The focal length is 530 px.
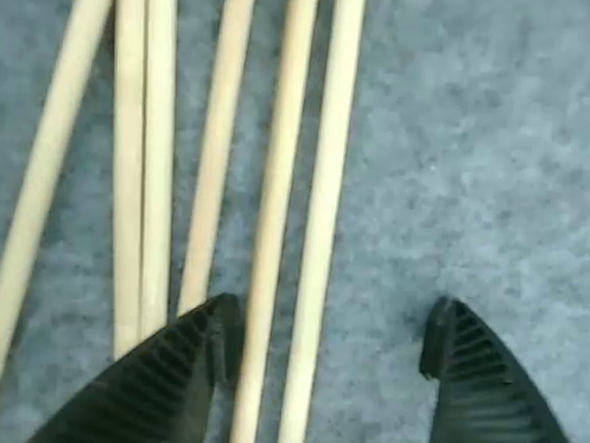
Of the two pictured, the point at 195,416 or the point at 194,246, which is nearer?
the point at 195,416

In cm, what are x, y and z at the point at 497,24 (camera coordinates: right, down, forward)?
(4.4, -4.3, 11.7)

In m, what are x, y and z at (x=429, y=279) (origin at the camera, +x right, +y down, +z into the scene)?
(0.031, 0.014, 0.127)

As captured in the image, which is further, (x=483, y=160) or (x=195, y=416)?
(x=483, y=160)

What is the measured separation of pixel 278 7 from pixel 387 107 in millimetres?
32

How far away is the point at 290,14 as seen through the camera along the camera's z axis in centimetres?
11.3

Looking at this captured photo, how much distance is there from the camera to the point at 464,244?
12.6 centimetres

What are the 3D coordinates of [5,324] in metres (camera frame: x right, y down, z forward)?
(-0.065, 0.023, 0.119)

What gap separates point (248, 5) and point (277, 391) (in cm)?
8.9

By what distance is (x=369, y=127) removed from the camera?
121mm

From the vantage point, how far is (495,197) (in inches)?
4.87

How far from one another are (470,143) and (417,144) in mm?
12

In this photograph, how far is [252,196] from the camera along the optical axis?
0.123 m

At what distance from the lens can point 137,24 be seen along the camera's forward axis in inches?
4.41

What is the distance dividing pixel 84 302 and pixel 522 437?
96mm

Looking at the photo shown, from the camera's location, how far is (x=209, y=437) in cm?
13.5

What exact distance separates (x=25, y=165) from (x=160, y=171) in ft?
0.106

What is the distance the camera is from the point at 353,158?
122 mm

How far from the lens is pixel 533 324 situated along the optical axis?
129 mm

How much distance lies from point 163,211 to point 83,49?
0.038 metres
